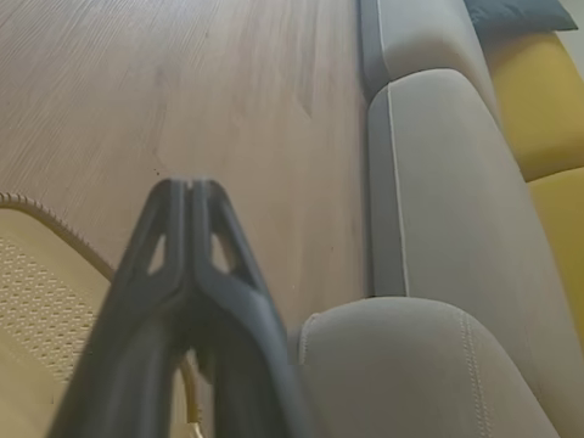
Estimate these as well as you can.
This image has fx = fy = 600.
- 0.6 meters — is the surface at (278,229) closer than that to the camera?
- no
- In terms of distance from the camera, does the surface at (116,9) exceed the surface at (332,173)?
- no
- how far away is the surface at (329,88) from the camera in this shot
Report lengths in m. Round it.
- ~1.8 meters
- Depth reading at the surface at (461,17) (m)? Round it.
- ~2.3 meters
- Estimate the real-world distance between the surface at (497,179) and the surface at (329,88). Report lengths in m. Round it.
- ~0.5 meters
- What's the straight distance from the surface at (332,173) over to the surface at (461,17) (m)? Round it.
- ~1.1 meters
